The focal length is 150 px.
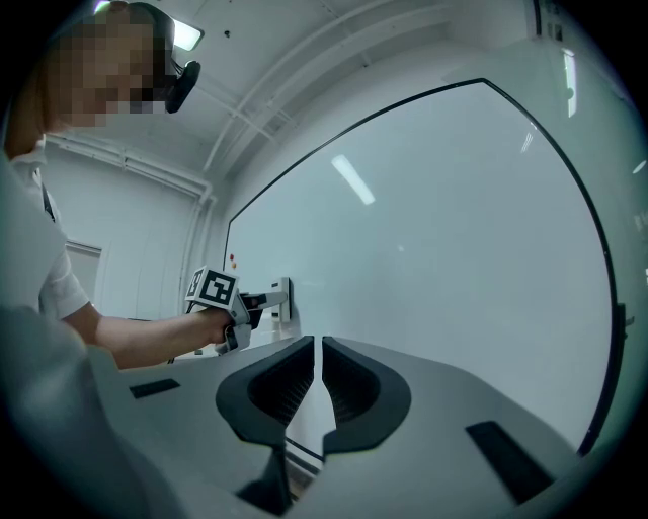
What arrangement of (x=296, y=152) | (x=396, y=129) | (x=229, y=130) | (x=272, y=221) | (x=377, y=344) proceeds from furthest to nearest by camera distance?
(x=229, y=130) → (x=296, y=152) → (x=272, y=221) → (x=396, y=129) → (x=377, y=344)

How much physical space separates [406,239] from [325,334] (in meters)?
0.235

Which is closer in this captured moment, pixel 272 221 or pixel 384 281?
pixel 384 281

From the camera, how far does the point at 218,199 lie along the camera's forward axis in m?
2.039

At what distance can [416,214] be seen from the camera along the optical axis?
0.228 metres

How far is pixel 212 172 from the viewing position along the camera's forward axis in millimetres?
1856

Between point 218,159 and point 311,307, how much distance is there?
2.564 meters

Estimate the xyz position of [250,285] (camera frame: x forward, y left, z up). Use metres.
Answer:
(0.505, 0.255, -0.091)

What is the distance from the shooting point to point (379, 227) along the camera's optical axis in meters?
0.265

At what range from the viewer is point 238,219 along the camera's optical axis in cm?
69.0

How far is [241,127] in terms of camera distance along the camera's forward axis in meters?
1.400

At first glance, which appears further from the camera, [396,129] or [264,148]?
[264,148]

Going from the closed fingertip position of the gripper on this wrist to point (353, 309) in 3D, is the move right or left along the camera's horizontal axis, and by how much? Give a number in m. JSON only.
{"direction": "right", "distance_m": 0.063}

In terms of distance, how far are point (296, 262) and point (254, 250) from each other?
9.23 inches

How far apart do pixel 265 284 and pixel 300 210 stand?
0.796 ft

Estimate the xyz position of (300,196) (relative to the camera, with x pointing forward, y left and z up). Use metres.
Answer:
(0.420, 0.066, 0.183)

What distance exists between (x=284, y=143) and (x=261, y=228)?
1436 mm

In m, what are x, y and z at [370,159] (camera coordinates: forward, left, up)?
(0.299, -0.105, 0.223)

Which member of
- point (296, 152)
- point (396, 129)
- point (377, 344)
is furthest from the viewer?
point (296, 152)

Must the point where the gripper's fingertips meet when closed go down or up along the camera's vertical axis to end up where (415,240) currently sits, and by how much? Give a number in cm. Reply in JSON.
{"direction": "up", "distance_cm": 8.3}

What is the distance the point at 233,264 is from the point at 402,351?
0.691 m

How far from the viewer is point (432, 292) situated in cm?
19.6

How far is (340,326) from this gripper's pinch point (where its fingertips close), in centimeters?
19.0

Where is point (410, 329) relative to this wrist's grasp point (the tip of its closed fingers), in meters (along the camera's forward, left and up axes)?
(0.098, -0.141, -0.055)

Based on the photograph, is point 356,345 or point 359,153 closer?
point 356,345

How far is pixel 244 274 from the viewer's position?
0.550m

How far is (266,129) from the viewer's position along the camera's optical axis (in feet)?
5.155
